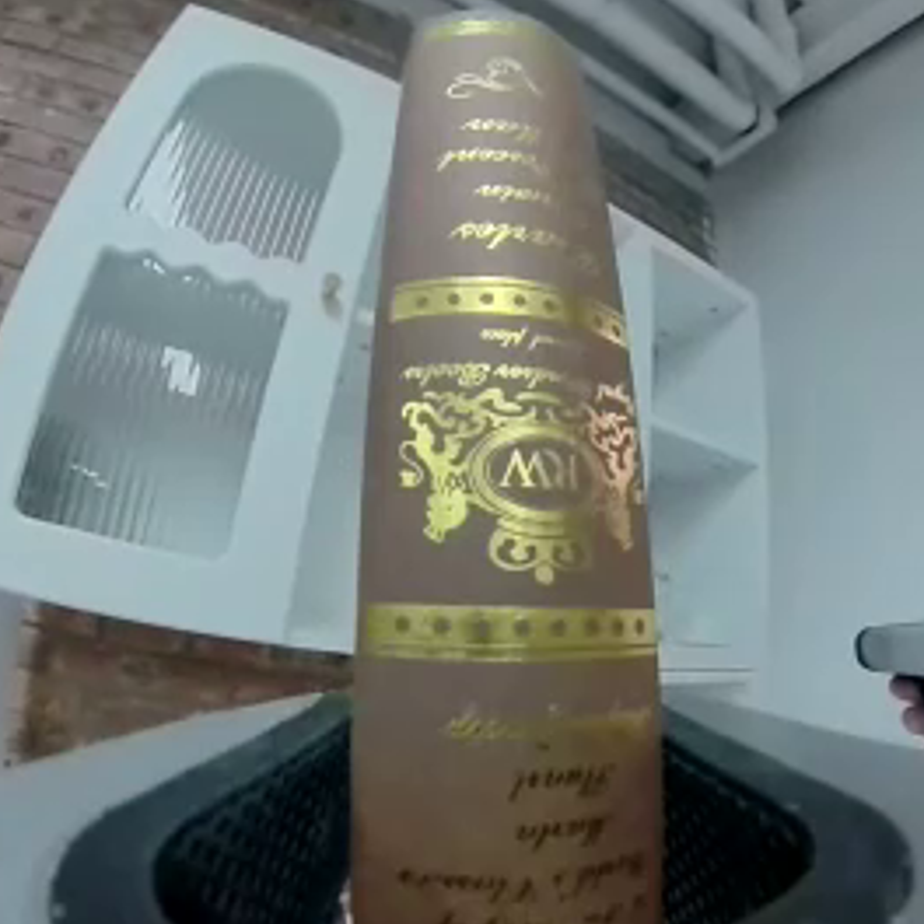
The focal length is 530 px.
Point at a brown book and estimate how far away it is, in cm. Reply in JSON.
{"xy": [498, 593], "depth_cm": 7.0}
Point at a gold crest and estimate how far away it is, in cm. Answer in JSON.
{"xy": [505, 474], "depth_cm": 7.5}
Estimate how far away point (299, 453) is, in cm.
45.0
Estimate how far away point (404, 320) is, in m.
0.087
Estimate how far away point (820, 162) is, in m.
1.175
